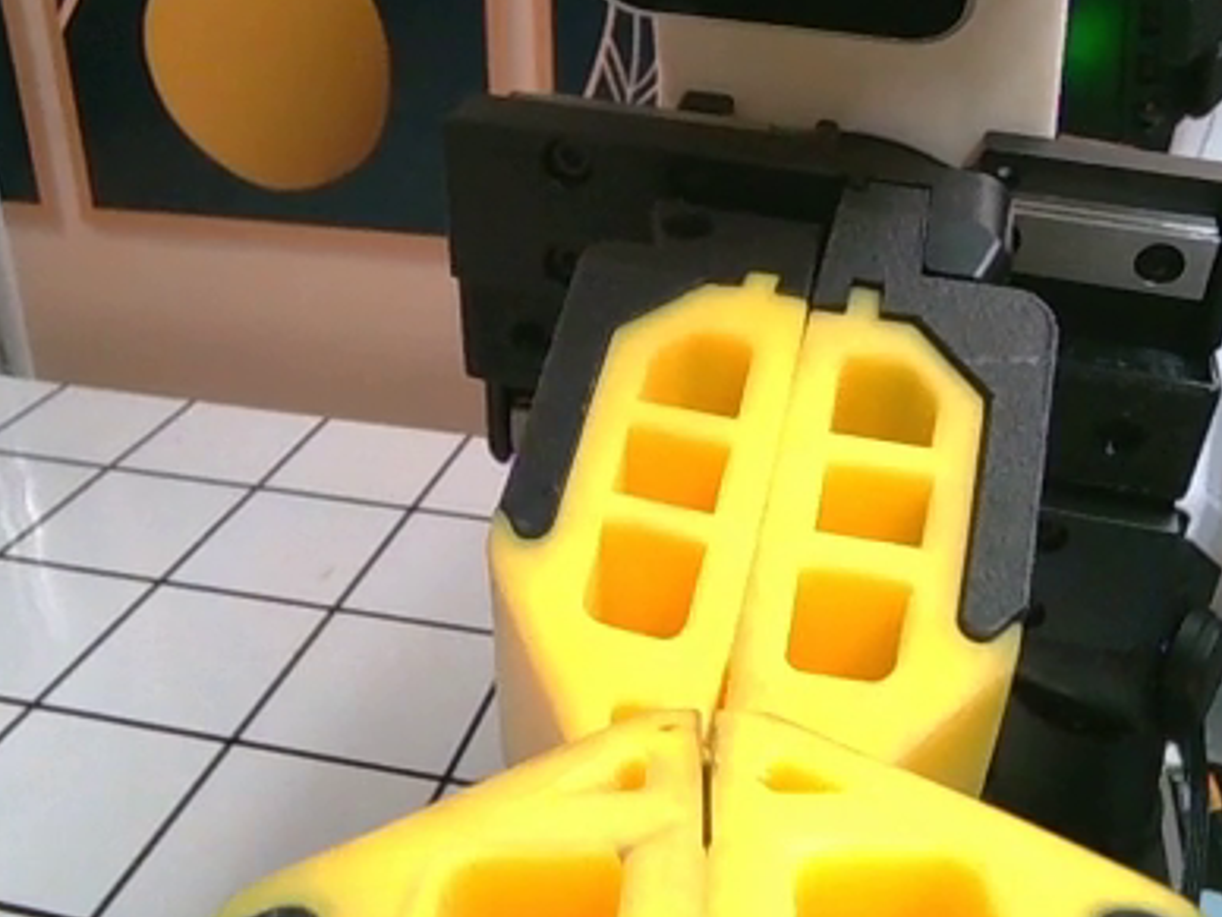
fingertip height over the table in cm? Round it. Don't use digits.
thirty-two centimetres
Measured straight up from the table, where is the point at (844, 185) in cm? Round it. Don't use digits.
thirty-four centimetres
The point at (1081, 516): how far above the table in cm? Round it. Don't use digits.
thirty centimetres
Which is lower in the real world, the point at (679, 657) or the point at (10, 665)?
the point at (10, 665)
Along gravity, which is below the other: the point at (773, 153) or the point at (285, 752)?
the point at (285, 752)
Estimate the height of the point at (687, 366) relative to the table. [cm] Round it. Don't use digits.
thirty-three centimetres
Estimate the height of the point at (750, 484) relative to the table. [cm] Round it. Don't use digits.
thirty-two centimetres
